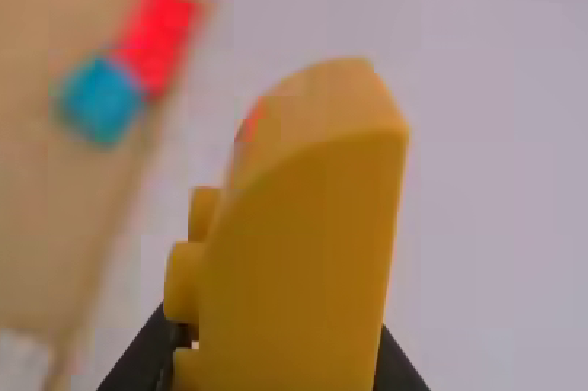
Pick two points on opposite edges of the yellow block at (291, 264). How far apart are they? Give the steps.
Actual size ~ 2.6 cm
Opposite edges: (175, 248), (387, 278)
Size in pixels = sqrt((387 - 175)**2 + (278 - 248)**2) = 214 px
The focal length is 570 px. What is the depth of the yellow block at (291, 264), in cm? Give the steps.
Depth = focal length * actual size / size in pixels = 570 * 2.6 / 214 = 6.9 cm
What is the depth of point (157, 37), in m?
0.312
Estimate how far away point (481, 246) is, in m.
0.318
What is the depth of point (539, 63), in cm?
38.9
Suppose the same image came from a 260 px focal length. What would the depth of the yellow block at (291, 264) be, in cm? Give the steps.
Depth = focal length * actual size / size in pixels = 260 * 2.6 / 214 = 3.2 cm
